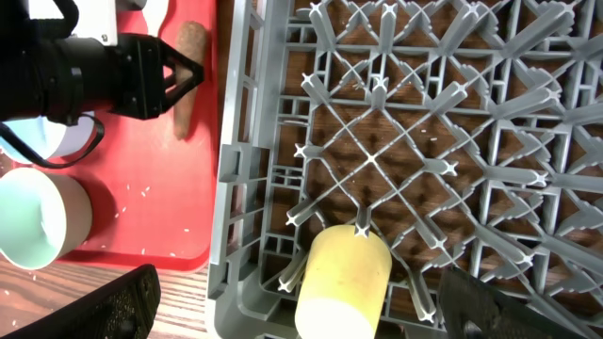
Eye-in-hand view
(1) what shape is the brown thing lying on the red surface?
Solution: it's long and narrow with rounded ends.
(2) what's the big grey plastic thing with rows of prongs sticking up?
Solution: a dish rack
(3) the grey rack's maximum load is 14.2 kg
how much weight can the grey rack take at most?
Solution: the grey rack can take at most 14.2 kg.
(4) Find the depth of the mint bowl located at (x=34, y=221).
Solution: The mint bowl located at (x=34, y=221) sits about 394 millimetres away.
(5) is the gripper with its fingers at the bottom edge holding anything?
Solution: no, its fingers are open and not holding anything.
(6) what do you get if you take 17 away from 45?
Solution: 28
